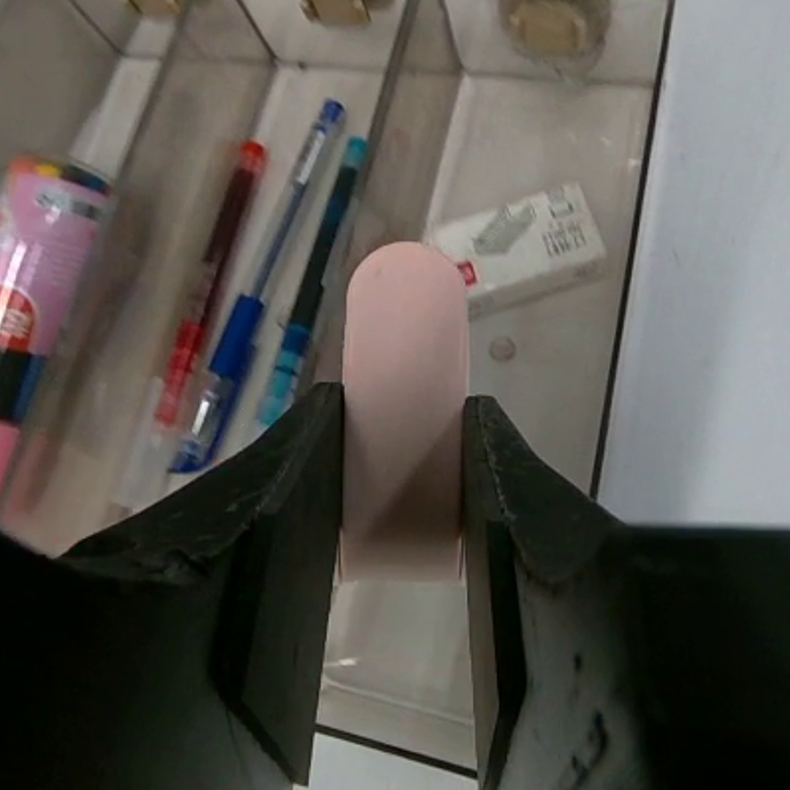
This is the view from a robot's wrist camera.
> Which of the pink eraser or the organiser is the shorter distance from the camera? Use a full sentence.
Between the pink eraser and the organiser, the one closer to the camera is the pink eraser.
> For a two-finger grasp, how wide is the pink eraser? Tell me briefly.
For the pink eraser, the width is 2.0 cm.
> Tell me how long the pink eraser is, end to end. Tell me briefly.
At its longest, the pink eraser measures roughly 5.9 cm.
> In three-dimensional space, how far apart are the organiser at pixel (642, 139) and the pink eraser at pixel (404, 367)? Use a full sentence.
Measured in 3D, the distance from the organiser to the pink eraser is 17.4 cm.
